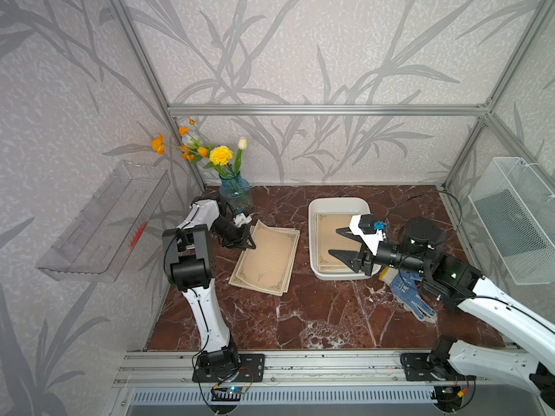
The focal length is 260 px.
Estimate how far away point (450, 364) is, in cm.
62.8
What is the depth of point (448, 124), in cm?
103.6
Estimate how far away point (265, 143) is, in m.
1.094
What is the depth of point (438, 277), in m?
0.481
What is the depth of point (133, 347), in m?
0.820
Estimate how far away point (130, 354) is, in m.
0.789
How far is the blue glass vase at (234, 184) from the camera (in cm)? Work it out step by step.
Edges: (220, 184), (249, 184)
True size: about 11.3 cm
Size in the image = 249 - 220 = 29 px
Distance = focal length * true size / size in the image = 260 * 11.3 / 29 = 101.3 cm
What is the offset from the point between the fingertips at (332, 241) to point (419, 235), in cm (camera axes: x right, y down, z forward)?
14.8, -2.8, -13.6
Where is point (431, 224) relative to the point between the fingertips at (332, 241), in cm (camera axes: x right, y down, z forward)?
17.8, -4.8, -12.0
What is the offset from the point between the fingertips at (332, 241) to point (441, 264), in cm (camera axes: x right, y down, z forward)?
21.0, 3.4, -9.0
